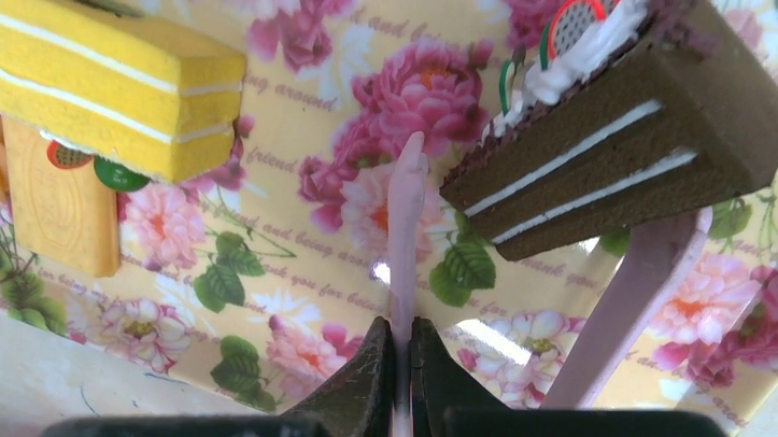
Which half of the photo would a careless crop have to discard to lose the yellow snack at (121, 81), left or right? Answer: Left.
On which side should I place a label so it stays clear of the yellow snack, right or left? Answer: Right.
